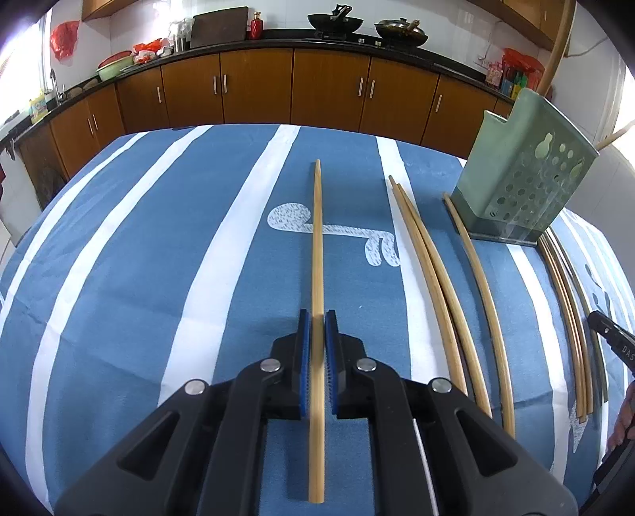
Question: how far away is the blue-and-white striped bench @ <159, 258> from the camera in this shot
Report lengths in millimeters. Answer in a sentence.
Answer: The distance from the camera to the blue-and-white striped bench @ <159, 258> is 146 mm.

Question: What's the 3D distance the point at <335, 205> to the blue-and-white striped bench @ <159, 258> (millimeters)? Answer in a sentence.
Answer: The vector from the point at <335, 205> to the blue-and-white striped bench @ <159, 258> has a length of 142 mm.

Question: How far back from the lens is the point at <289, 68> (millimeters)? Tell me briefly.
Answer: The scene depth at the point at <289, 68> is 922 mm.

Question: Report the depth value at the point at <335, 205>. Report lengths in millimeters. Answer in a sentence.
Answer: The distance from the camera to the point at <335, 205> comes out to 195 mm.

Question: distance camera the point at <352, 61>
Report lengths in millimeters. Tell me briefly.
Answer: The point at <352, 61> sits 886 mm from the camera.

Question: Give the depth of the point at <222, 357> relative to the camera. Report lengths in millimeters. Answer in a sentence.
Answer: By my estimate, the point at <222, 357> is 112 mm from the camera.

